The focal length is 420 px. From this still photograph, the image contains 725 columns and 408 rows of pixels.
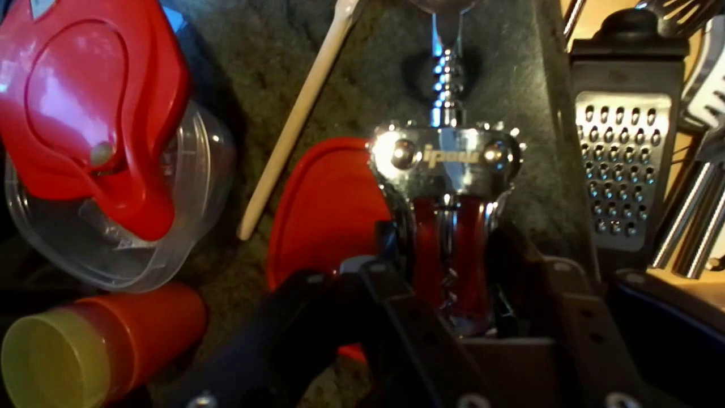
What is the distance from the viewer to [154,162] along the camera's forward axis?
235 millimetres

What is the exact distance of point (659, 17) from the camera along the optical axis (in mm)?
360

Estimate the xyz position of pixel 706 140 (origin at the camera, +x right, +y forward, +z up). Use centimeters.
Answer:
(28.6, 34.9, 5.4)

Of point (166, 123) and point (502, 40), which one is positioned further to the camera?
point (502, 40)

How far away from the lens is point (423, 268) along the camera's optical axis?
15.1cm

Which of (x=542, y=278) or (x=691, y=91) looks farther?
(x=691, y=91)

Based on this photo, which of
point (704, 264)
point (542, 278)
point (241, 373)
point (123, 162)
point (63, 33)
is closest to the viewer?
point (241, 373)

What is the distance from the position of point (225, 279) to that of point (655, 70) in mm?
397

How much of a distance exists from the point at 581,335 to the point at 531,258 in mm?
47

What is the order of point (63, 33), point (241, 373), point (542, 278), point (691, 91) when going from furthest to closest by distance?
point (691, 91), point (63, 33), point (542, 278), point (241, 373)

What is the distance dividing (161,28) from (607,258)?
1.271ft

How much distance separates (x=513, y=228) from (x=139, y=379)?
282mm

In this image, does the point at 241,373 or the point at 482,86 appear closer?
the point at 241,373

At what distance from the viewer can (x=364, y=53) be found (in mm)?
295

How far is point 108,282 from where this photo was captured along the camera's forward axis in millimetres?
283

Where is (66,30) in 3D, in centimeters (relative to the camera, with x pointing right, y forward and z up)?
(-18.3, 25.4, 10.7)

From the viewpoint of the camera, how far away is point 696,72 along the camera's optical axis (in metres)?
0.339

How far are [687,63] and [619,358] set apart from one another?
1.222ft

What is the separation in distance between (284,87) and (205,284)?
185mm

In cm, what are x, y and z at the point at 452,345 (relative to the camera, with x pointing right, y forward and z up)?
(1.8, 8.6, -2.9)

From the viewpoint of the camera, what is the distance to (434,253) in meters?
0.150

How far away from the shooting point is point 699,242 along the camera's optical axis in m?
0.365

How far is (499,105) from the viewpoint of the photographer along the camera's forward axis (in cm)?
27.0
